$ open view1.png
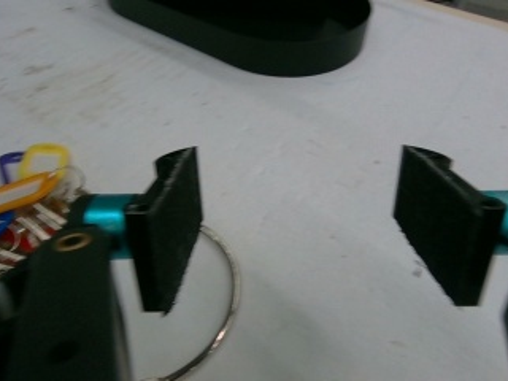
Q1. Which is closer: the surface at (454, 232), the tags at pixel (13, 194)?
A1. the surface at (454, 232)

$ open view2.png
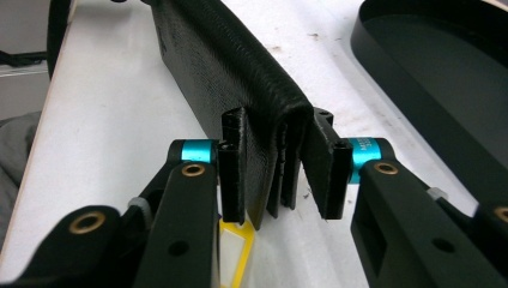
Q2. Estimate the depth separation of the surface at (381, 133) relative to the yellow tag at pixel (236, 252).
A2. 53 mm

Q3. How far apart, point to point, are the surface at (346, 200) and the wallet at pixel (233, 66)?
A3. 109 mm

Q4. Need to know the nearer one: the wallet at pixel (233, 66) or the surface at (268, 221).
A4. the wallet at pixel (233, 66)

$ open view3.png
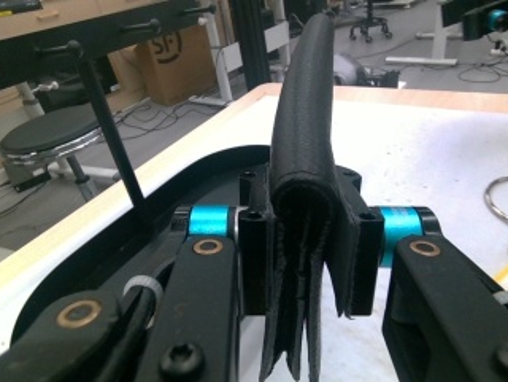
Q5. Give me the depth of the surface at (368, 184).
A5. 355 mm

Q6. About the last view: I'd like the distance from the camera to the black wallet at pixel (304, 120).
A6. 91 mm

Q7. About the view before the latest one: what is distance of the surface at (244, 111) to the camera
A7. 101 mm

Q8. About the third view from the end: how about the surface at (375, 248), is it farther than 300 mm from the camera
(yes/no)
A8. no

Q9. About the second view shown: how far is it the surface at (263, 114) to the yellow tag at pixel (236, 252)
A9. 85 mm

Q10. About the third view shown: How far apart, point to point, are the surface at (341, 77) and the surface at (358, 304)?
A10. 1912 mm

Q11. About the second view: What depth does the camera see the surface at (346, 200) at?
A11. 162 mm

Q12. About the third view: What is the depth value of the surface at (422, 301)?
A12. 59 mm

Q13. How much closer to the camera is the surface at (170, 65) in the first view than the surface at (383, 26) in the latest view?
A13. 2901 mm

